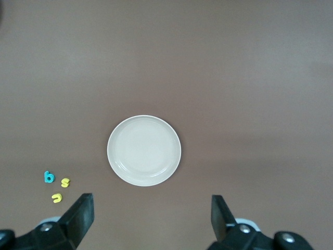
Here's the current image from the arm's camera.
Operator: What would you say the width of the beige plate located at [145, 151] is?
(A) 6.5 cm
(B) 19.9 cm
(C) 11.4 cm
(D) 3.7 cm
Robot: B
